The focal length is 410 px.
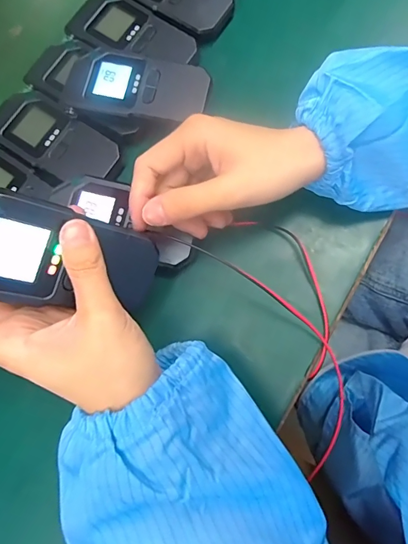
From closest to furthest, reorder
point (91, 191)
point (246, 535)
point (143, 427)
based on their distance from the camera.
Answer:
point (143, 427) < point (246, 535) < point (91, 191)

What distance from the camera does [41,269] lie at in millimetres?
237

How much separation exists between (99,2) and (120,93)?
0.354 ft

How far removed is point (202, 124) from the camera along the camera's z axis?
25.2 cm

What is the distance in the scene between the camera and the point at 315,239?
32.3 cm

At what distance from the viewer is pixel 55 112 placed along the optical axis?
0.35 metres

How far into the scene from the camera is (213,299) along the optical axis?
335mm

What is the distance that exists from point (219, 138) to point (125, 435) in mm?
177

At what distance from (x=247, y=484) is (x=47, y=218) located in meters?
0.18

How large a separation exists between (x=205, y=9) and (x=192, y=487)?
0.37 metres

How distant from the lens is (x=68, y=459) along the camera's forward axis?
249 mm

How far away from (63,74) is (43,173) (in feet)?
0.30

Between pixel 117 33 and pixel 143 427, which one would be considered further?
pixel 117 33

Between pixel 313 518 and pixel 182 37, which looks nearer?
pixel 313 518

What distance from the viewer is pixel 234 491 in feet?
0.79

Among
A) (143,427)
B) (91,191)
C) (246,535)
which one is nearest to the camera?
(143,427)

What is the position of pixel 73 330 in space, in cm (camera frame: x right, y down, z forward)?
(-6.9, 2.9, 23.1)

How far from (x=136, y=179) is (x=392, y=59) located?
0.613ft

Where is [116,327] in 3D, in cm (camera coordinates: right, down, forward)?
(-4.6, 2.8, 22.9)

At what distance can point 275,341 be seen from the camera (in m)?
0.33

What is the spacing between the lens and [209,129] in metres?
0.25

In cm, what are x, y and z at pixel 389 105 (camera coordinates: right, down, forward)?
(11.9, -10.8, 24.2)

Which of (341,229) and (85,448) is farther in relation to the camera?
(341,229)
